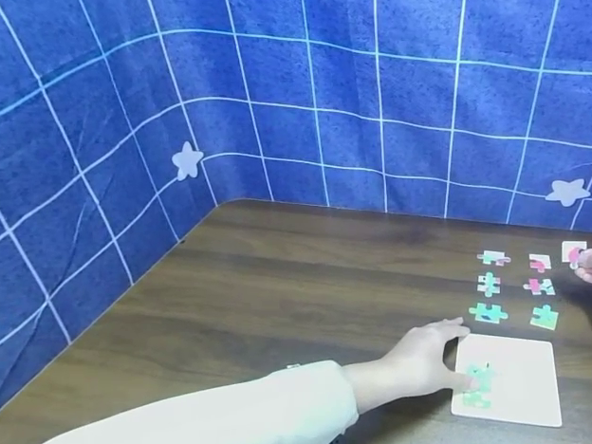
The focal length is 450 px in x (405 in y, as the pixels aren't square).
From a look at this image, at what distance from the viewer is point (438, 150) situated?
631 mm

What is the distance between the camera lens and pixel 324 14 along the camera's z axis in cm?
55.9

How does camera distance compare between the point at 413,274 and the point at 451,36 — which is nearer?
the point at 451,36

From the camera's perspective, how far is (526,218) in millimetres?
678

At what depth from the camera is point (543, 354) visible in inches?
18.88

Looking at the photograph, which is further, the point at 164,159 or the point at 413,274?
the point at 164,159

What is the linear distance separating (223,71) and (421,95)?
0.983 feet

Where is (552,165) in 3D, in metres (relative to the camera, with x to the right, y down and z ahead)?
(0.352, -0.085, 0.565)

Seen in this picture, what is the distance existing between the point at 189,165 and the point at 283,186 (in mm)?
151

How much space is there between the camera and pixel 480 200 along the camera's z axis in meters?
0.69

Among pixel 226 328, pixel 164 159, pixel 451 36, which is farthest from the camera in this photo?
pixel 164 159

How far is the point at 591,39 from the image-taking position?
0.43 meters

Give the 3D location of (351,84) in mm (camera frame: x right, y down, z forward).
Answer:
(72, -209, 616)

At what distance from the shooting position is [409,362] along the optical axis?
42.3cm

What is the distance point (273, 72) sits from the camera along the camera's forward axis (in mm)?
664

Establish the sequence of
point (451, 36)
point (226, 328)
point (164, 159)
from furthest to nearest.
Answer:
1. point (164, 159)
2. point (226, 328)
3. point (451, 36)

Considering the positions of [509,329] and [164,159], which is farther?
[164,159]

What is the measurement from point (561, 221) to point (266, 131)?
1.651 ft

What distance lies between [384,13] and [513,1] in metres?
0.15

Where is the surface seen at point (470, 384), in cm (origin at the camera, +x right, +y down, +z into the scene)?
(18.1, 19.2, 46.4)

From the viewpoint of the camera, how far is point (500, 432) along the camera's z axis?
16.68 inches

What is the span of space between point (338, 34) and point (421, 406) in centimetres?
49.3

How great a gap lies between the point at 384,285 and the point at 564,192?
308 mm
